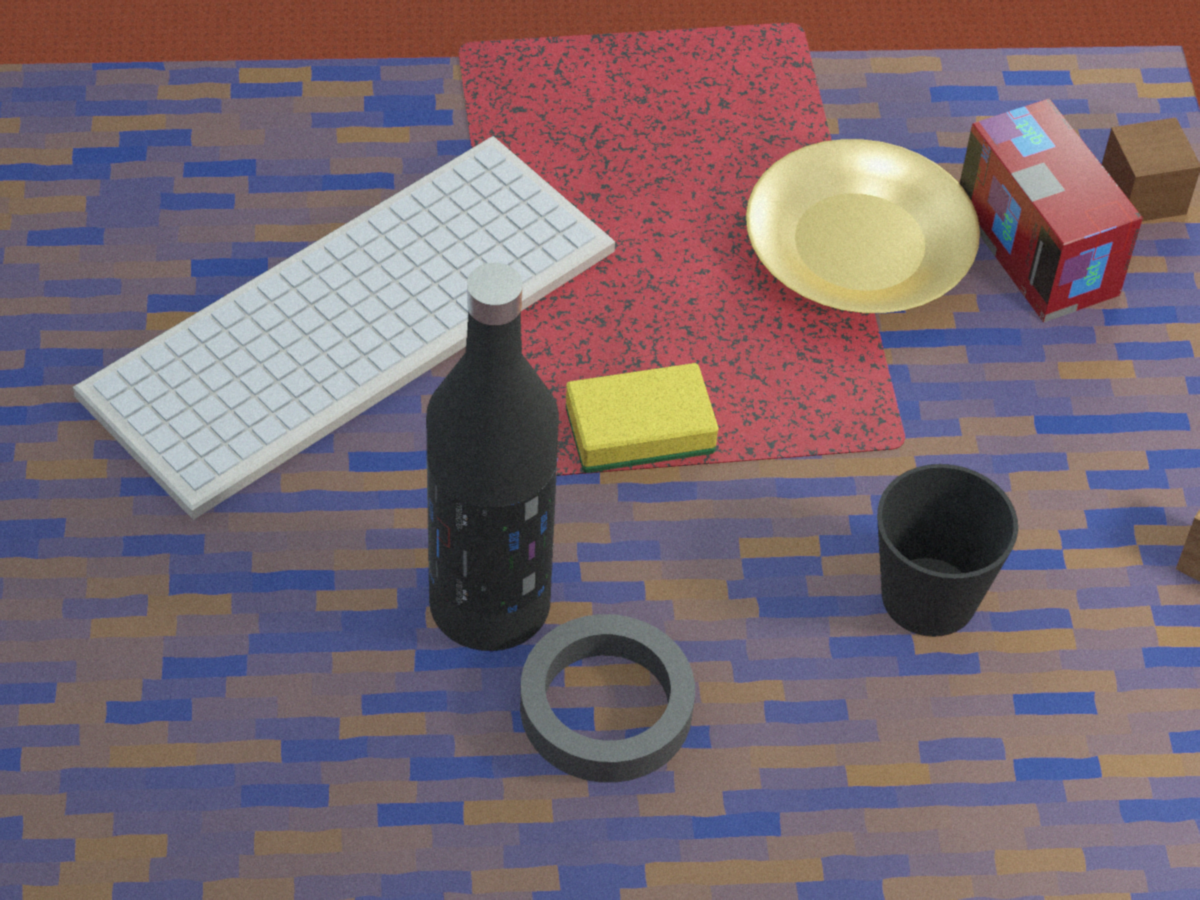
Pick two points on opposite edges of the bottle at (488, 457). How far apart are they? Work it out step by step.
Physical span ≈ 7.4 cm
Edge pixels: (427, 457), (556, 457)
Span in pixels = 556 - 427 = 129 px
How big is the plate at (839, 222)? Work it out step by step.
Physical span ≈ 16.1 cm
Edge pixels: (747, 209), (978, 242)
Span in pixels = √((978 - 747)² + (242 - 209)²) = 233 px
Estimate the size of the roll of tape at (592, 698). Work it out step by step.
Physical span ≈ 10.4 cm
Edge pixels: (520, 698), (694, 698)
Span in pixels = 694 - 520 = 174 px
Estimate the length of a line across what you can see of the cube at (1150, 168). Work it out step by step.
Physical span ≈ 6.9 cm
Edge pixels: (1143, 122), (1159, 218)
Span in pixels = √((1159 - 1143)² + (218 - 122)²) = 97 px
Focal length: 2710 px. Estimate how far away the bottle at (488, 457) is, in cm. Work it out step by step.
Depth = focal length × physical span / span in pixels = 2710 × 7.4 / 129 = 155.5 cm
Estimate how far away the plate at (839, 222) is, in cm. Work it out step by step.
Depth = focal length × physical span / span in pixels = 2710 × 16.1 / 233 = 187.3 cm
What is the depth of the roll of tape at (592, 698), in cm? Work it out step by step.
Depth = focal length × physical span / span in pixels = 2710 × 10.4 / 174 = 162.0 cm
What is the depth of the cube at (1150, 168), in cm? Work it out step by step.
Depth = focal length × physical span / span in pixels = 2710 × 6.9 / 97 = 192.8 cm
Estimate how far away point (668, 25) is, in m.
3.108
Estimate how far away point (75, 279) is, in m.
1.841
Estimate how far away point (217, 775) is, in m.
1.609
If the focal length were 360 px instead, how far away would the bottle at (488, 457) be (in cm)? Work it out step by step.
Depth = focal length × physical span / span in pixels = 360 × 7.4 / 129 = 20.7 cm
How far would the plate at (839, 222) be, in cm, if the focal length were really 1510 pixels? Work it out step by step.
Depth = focal length × physical span / span in pixels = 1510 × 16.1 / 233 = 104.3 cm
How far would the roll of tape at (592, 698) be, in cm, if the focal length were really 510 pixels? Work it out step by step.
Depth = focal length × physical span / span in pixels = 510 × 10.4 / 174 = 30.5 cm
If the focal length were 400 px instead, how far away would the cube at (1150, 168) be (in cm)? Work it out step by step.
Depth = focal length × physical span / span in pixels = 400 × 6.9 / 97 = 28.5 cm
